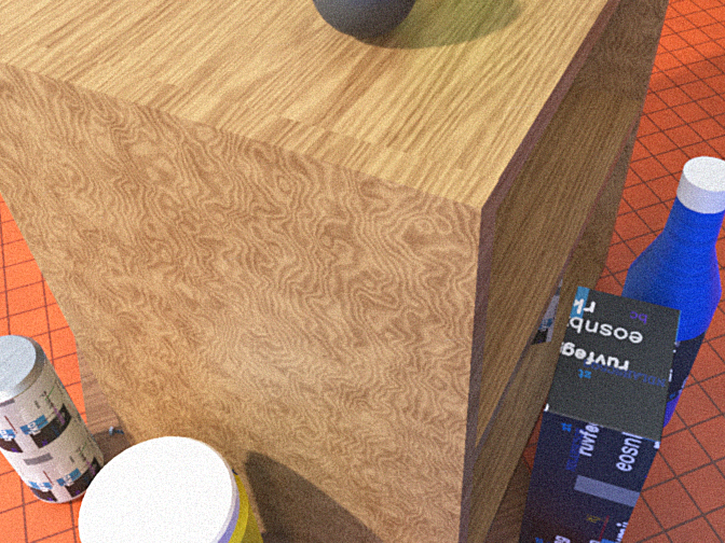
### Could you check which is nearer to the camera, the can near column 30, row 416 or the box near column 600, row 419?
the box

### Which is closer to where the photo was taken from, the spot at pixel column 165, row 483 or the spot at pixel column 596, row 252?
the spot at pixel column 165, row 483

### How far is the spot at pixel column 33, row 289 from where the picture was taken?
0.736 meters

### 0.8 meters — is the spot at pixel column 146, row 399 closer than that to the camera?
yes

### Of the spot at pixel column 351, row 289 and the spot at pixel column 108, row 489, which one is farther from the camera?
the spot at pixel column 108, row 489

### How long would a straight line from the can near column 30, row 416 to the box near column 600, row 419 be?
0.344 meters

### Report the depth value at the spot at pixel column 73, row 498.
0.585 meters

